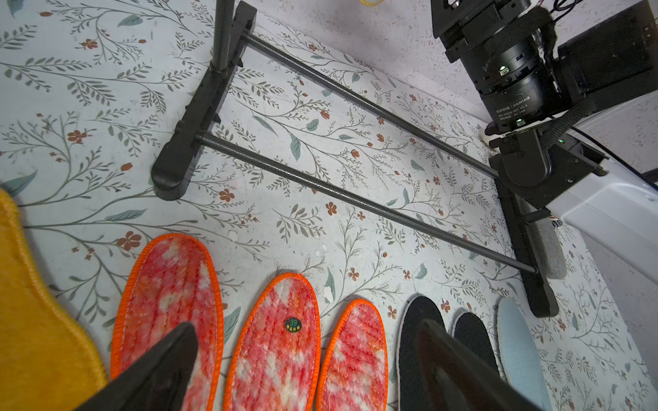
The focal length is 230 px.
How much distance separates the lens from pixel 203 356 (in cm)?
8.6

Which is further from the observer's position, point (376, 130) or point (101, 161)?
point (376, 130)

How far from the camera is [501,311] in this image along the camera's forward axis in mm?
335

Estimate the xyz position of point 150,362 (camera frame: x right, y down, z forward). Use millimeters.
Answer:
(-46, 43, 66)

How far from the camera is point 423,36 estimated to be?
0.465 m

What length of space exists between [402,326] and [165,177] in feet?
0.927

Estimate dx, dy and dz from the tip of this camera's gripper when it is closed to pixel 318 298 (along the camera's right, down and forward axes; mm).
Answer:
(5, 43, 147)

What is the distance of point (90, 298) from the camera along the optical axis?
0.173m

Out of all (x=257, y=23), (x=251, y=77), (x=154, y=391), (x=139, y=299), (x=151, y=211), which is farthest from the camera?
(x=257, y=23)

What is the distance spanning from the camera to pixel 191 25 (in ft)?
1.059

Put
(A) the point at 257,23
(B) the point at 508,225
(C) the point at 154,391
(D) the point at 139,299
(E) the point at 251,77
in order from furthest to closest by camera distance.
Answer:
(B) the point at 508,225 > (A) the point at 257,23 > (E) the point at 251,77 > (D) the point at 139,299 > (C) the point at 154,391

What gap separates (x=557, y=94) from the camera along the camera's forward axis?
0.232m

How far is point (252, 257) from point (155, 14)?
331mm

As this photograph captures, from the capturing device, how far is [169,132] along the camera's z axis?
0.250 meters

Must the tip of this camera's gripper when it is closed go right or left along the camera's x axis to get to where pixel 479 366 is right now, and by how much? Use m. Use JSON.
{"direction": "right", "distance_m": 0.050}

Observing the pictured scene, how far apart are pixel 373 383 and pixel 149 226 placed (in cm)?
25.1

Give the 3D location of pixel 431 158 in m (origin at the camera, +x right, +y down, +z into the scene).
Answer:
(0.216, -0.078, 0.420)

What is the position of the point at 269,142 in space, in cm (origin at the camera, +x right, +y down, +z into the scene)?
(-5.6, -7.3, 29.6)

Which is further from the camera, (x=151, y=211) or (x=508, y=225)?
(x=508, y=225)

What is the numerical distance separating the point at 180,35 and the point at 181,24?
0.021m

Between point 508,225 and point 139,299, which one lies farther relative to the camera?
point 508,225

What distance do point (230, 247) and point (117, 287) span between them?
0.291ft

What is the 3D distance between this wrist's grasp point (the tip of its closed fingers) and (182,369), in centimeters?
4.7

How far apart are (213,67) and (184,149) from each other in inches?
4.52

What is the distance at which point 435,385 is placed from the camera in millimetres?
80

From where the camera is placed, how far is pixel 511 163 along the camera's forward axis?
24.8 centimetres

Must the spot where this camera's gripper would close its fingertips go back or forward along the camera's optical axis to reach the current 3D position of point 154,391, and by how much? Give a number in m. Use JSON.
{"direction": "back", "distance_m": 0.031}
